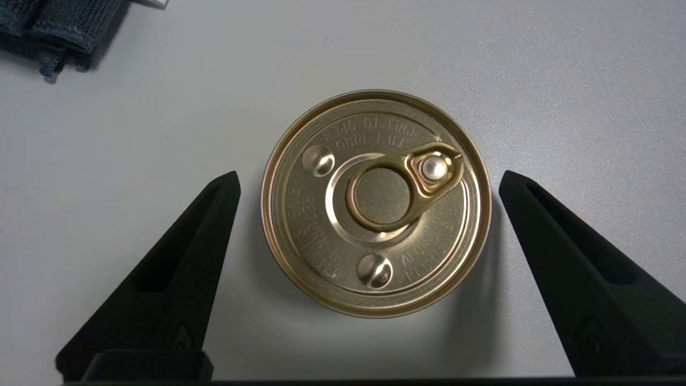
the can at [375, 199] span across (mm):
70
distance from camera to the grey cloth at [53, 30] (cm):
14.0
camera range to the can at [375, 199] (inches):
4.1
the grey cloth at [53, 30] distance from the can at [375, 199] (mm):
149
